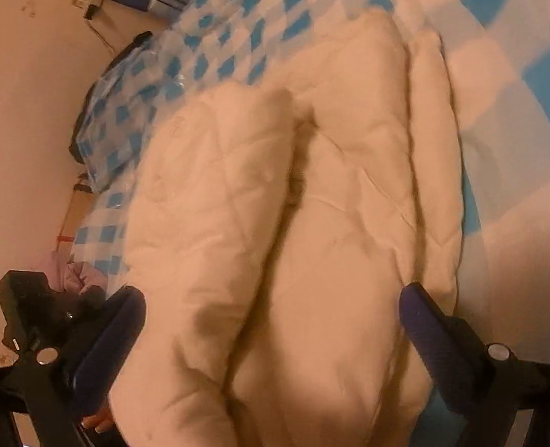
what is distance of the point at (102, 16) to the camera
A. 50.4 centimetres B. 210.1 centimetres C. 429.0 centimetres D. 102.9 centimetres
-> D.
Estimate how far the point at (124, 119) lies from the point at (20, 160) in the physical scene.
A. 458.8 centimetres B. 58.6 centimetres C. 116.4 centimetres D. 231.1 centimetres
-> B.
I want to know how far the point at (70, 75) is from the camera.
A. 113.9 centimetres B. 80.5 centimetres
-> A.
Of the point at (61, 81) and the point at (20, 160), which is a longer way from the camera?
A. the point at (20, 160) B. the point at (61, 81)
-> B.
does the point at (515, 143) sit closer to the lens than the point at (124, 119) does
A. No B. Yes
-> B.
